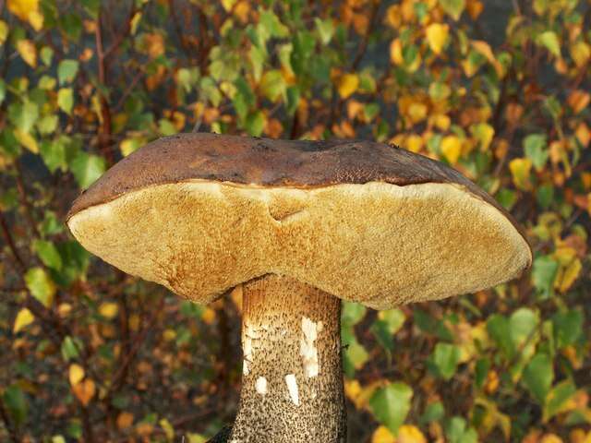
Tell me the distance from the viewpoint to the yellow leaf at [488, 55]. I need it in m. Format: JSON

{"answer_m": 0.708}

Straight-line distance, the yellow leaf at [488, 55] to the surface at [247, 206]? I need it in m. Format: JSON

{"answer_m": 0.392}

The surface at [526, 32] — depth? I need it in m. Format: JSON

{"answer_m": 0.751}

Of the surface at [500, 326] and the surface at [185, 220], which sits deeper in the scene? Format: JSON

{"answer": "surface at [500, 326]"}

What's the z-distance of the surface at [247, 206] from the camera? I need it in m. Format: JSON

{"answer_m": 0.372}

